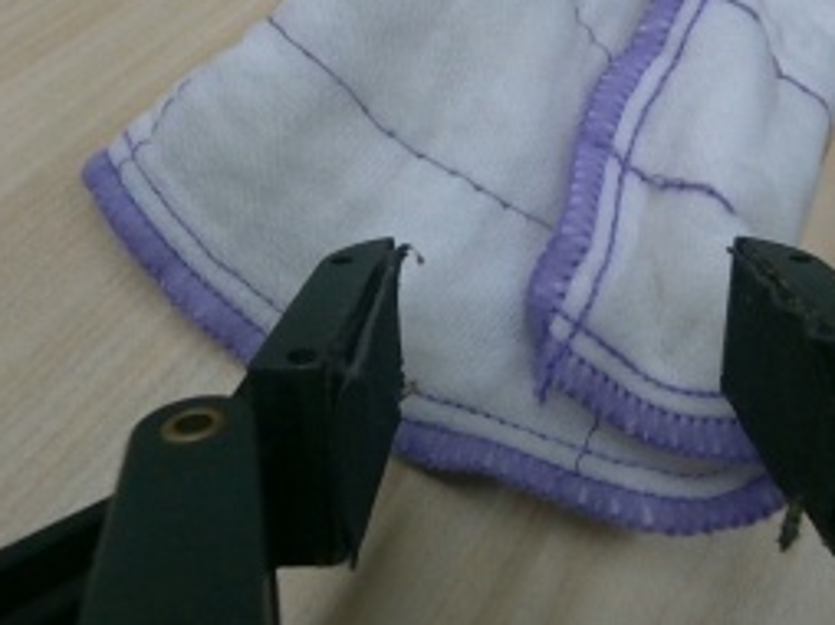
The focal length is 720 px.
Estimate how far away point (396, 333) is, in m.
0.094
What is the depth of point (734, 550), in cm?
11.7
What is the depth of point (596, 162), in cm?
13.3
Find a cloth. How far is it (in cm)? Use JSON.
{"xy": [530, 93], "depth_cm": 14.2}
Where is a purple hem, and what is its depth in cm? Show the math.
Pixel: (455, 452)
Edges: (403, 456), (767, 512)
Apparent span = √((767 - 403)² + (512 - 456)²) = 368 px
Actual span ≈ 6.0 cm
Depth = focal length · actual span / apparent span = 720 · 6.0 / 368 = 11.7 cm
